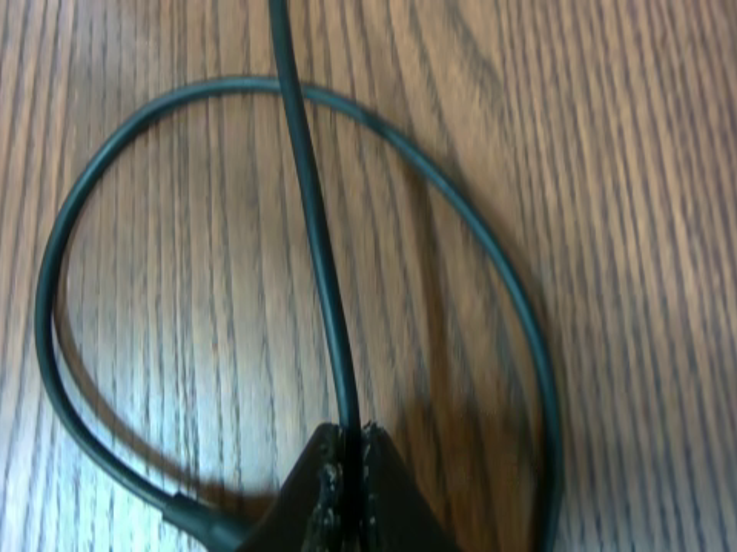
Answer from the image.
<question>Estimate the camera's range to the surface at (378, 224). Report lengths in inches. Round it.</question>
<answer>Approx. 5 in.</answer>
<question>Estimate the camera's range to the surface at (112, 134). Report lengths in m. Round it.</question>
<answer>Approx. 0.14 m.</answer>
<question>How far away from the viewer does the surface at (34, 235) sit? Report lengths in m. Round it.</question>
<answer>Approx. 0.14 m.</answer>
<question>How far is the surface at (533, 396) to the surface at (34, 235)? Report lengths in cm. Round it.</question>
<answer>Approx. 14 cm.</answer>
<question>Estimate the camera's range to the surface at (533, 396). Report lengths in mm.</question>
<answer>Approx. 114 mm.</answer>
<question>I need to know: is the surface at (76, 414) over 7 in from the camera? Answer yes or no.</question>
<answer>No.</answer>
